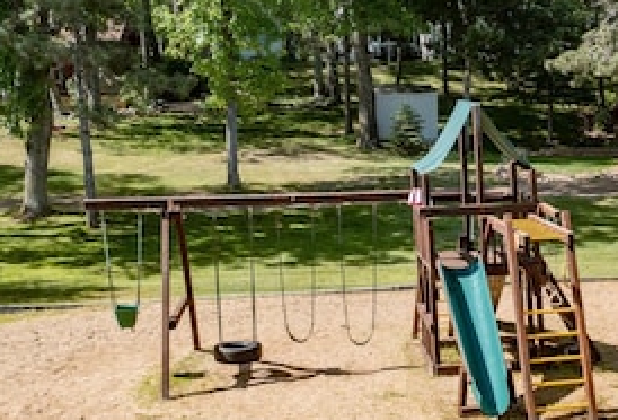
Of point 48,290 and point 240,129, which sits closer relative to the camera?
point 48,290

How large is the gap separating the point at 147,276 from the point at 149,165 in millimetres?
16756

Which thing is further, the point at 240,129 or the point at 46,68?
the point at 240,129

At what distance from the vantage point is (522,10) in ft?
147

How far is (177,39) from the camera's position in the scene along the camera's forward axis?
32.7 metres

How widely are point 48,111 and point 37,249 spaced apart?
11.0ft

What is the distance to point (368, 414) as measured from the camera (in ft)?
44.4

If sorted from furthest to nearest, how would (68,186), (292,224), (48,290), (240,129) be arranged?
(240,129) > (68,186) > (292,224) > (48,290)

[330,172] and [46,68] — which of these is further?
[330,172]

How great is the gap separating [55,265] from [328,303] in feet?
23.1

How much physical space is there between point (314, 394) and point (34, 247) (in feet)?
44.5

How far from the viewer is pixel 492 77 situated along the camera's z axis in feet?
186

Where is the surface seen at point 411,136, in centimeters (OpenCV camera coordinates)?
(381, -271, 4483)

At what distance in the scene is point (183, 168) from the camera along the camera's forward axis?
130ft

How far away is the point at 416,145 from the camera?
44.2 m

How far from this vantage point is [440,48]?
5494 cm

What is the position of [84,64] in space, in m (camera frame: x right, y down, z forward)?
(-4.44, -2.88, 25.09)

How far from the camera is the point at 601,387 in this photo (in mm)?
14036

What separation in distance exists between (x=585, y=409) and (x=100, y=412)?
5.56m

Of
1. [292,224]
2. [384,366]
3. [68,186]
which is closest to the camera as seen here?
[384,366]

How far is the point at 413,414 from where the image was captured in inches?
530

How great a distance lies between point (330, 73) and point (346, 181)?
18854mm

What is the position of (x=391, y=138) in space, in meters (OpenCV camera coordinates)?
(3.12, -2.67, 45.75)
